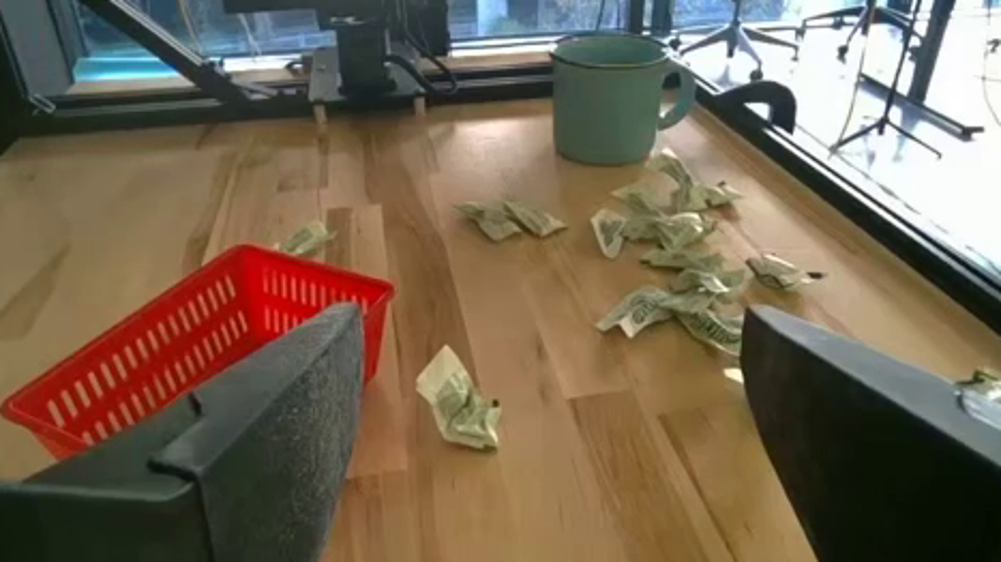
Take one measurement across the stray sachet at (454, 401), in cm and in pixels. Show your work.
True span: about 5.4 cm
Edge pixels: (425, 369), (495, 447)
Span in pixels = sqrt((495 - 425)^2 + (447 - 369)^2) = 105 px
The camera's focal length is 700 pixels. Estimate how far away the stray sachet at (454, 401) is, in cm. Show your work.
Distance = focal length * true span / span in pixels = 700 * 5.4 / 105 = 36.0 cm
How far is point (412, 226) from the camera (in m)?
0.553
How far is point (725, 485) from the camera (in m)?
0.335
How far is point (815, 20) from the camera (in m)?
3.483
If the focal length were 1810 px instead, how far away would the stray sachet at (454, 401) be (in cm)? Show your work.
Distance = focal length * true span / span in pixels = 1810 * 5.4 / 105 = 93.1 cm
